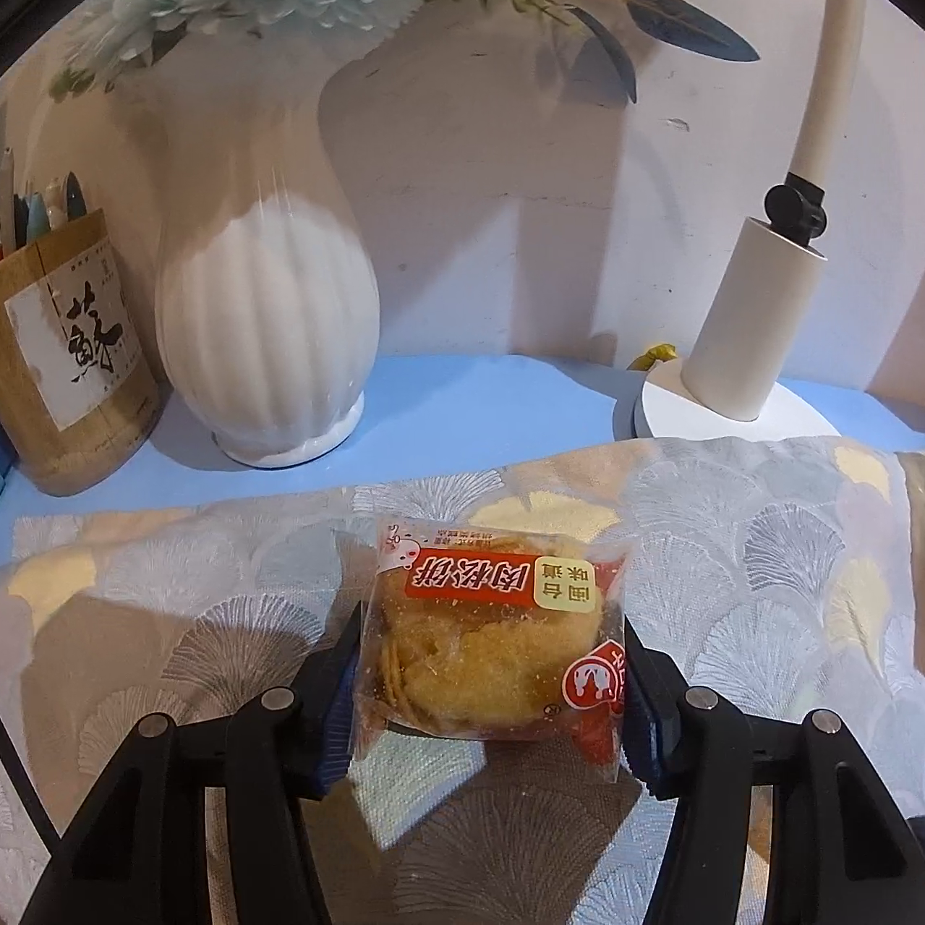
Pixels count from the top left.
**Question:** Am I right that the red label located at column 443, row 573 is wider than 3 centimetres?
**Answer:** no

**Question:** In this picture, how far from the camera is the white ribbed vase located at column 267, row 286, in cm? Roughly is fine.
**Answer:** 11 centimetres

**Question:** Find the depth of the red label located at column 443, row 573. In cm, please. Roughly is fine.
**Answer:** 11 centimetres

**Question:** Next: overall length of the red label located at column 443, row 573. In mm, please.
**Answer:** 30 millimetres

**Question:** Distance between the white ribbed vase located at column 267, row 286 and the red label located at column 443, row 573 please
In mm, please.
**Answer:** 99 millimetres

